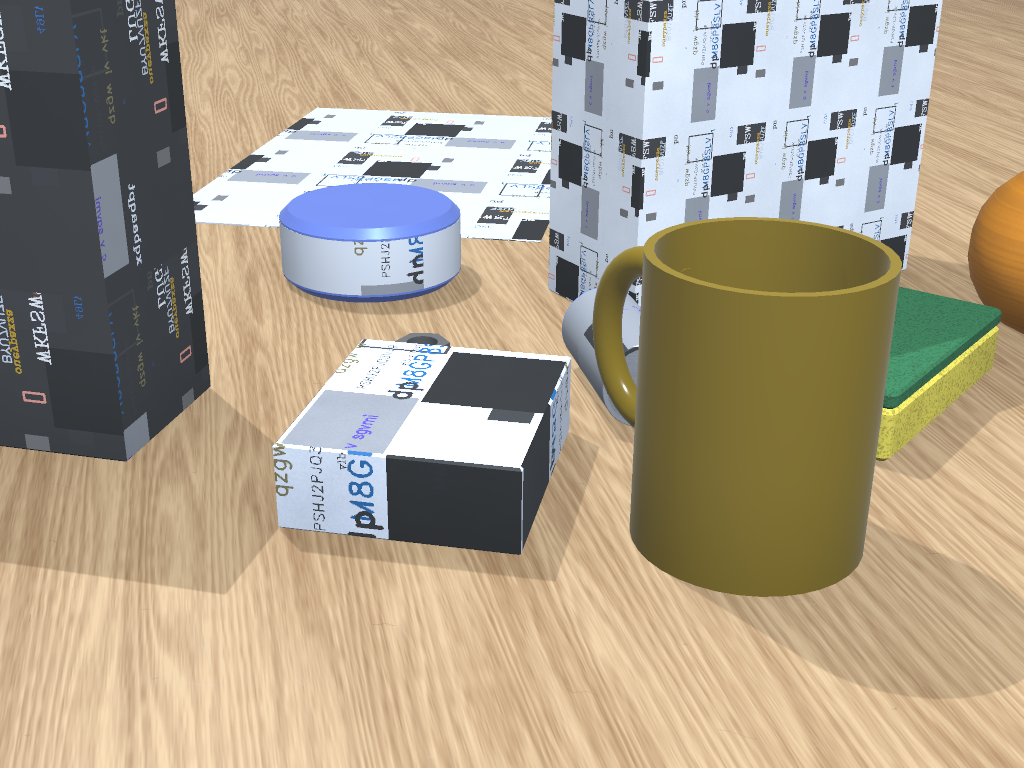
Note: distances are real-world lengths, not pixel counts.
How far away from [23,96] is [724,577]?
257 mm

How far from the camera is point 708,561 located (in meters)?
0.37

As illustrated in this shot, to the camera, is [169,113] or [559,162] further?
[559,162]

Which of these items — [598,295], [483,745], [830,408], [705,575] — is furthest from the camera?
[598,295]

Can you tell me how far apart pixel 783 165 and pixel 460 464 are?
259 millimetres

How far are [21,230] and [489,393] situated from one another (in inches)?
6.29

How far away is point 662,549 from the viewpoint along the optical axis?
0.38 metres

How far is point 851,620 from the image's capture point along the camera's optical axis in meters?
0.36

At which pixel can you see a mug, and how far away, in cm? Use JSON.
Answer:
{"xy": [752, 397], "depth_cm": 35.0}

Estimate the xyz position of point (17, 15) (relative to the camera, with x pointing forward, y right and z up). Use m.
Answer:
(0.391, -0.148, 0.110)

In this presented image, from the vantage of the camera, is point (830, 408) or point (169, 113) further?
point (169, 113)

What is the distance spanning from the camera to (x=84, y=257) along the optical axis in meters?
0.42

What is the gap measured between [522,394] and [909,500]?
13.1 centimetres

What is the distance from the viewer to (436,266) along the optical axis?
59.8 cm

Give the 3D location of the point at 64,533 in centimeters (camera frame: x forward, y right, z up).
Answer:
(40.4, -13.8, -4.6)

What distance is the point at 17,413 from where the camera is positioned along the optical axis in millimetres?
450

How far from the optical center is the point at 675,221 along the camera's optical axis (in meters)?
0.55

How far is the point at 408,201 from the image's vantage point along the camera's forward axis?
2.034 feet
